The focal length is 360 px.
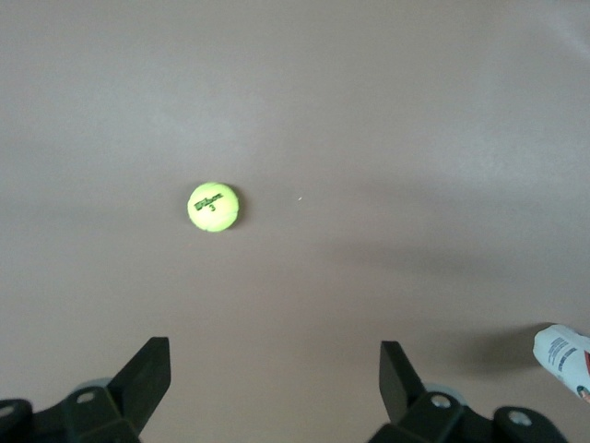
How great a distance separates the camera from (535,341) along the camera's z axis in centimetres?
56.3

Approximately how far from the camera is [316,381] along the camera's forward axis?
58.7 cm

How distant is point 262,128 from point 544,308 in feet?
1.700

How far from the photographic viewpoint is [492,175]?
52.1 cm

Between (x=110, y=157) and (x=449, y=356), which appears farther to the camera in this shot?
(x=449, y=356)

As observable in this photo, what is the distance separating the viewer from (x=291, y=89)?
19.87 inches

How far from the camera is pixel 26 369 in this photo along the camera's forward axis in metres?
0.594

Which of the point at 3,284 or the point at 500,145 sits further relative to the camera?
the point at 3,284

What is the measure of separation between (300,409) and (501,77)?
59.5 cm

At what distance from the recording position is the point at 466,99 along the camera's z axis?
50.3cm

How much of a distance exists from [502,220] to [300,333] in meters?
0.355

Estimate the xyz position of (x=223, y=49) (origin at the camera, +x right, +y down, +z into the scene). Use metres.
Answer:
(-0.104, -0.246, 0.497)

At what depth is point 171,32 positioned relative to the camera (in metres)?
0.494

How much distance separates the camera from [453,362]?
0.577m

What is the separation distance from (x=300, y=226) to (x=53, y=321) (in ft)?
1.420

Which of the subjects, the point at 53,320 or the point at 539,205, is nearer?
the point at 539,205

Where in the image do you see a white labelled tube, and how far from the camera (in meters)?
(564, 349), 0.505 meters

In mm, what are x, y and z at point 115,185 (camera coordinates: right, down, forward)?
(-274, -61, 535)
